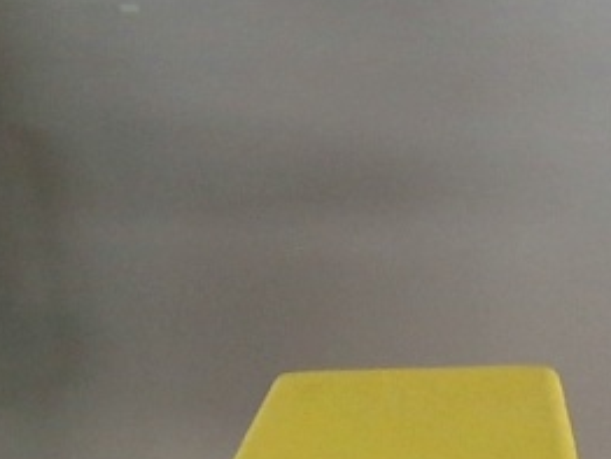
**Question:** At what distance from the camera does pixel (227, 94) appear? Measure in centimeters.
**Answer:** 51.6 cm

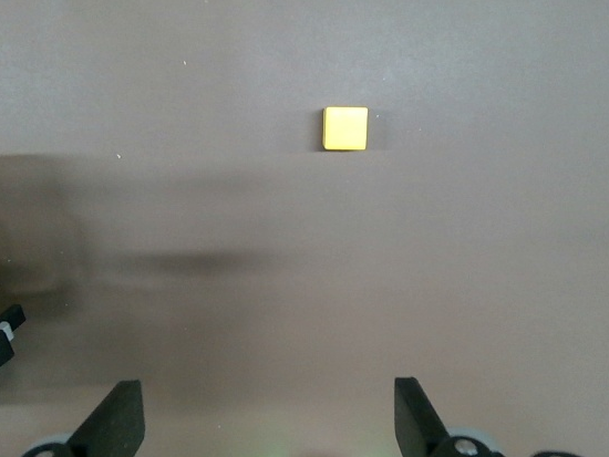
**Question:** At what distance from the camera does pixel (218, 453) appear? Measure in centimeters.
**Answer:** 68.3 cm

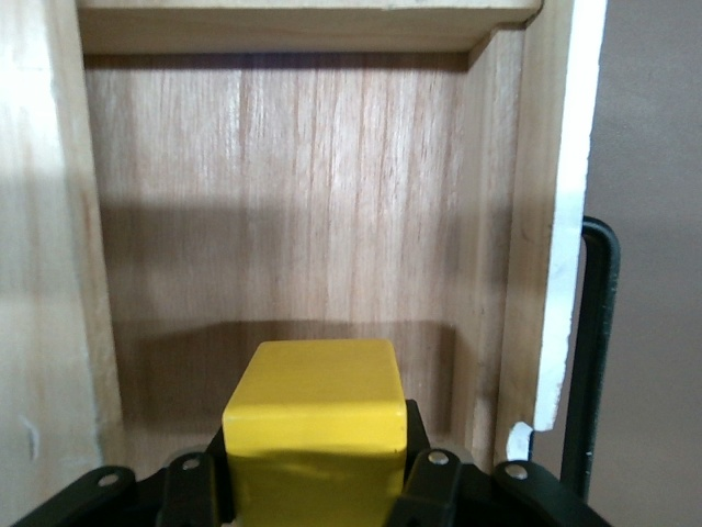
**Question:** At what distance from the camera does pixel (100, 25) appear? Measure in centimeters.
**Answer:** 13.6 cm

